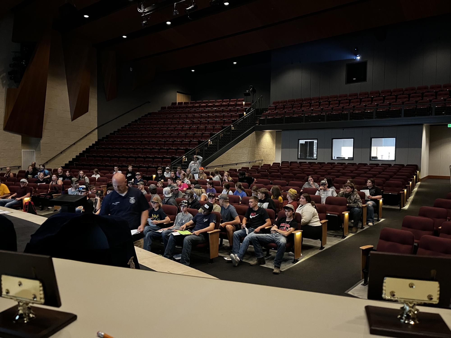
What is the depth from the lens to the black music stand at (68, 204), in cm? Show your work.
Edge pixels: (49, 202), (86, 202)
Actual span across the line of sight ≈ 25.0 cm
Apparent span = 86 - 49 = 37 px
Focal length ≈ 320 px
Depth = focal length * actual span / apparent span = 320 * 25.0 / 37 = 216.2 cm
